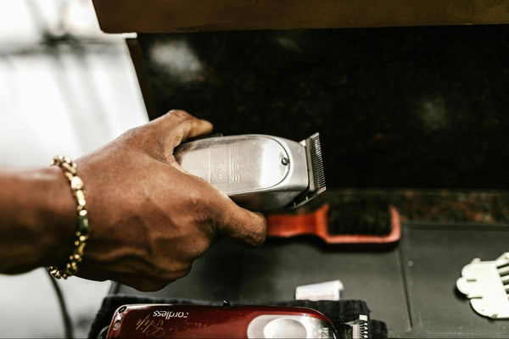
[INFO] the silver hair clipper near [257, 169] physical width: 50 mm
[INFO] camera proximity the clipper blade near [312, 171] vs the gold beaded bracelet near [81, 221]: the gold beaded bracelet
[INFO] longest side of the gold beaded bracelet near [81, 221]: 63 mm
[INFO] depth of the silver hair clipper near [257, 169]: 426 mm
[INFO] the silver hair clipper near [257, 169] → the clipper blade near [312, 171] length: 40 mm
